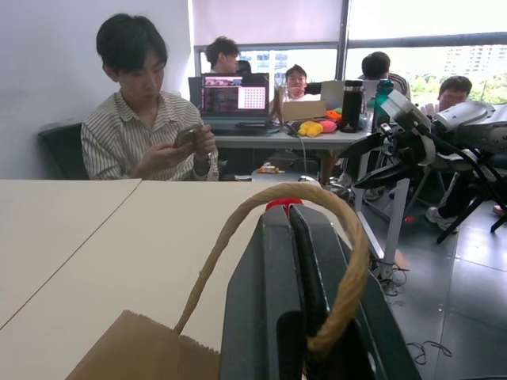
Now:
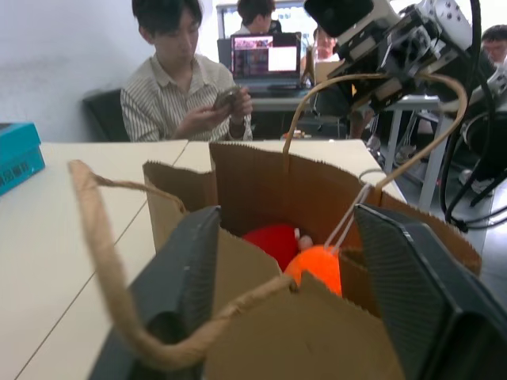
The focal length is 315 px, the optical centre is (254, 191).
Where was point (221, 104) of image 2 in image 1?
[182, 141]
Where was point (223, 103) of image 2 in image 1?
[183, 140]
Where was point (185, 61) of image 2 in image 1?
[150, 98]
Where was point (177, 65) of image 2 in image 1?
[141, 101]
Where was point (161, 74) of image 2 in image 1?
[124, 109]
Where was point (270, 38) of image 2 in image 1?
[240, 78]
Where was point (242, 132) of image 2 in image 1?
[207, 169]
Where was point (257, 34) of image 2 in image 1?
[227, 74]
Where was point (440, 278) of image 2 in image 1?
on the gripper
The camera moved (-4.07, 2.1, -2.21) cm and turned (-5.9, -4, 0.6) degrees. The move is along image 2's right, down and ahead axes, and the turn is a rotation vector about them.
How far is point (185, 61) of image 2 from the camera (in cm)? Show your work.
Match in image 1: (150, 98)
Lens distortion: small
Without the rotation = (150, 98) rotated by (5.9, 4, -0.6) degrees = (169, 65)
Shift in x = 169 − 185 = -16 px
Pixels from centre = 169 − 254 = -85 px
Depth = (focal length × move right − pixels from centre × move ahead) / shift = (315 × (-4.07) − (-85) × (-2.21)) / (-16) = (-1282.05 − 187.85) / (-16) = -1469.9 / (-16) = 91.9 cm
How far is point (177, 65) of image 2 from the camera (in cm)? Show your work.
Match in image 1: (141, 101)
Lens distortion: small
Without the rotation = (141, 101) rotated by (5.9, 4, -0.6) degrees = (161, 68)
Shift in x = 161 − 177 = -16 px
Pixels from centre = 161 − 254 = -93 px
Depth = (focal length × move right − pixels from centre × move ahead) / shift = (315 × (-4.07) − (-93) × (-2.21)) / (-16) = (-1282.05 − 205.53) / (-16) = -1487.58 / (-16) = 93.0 cm
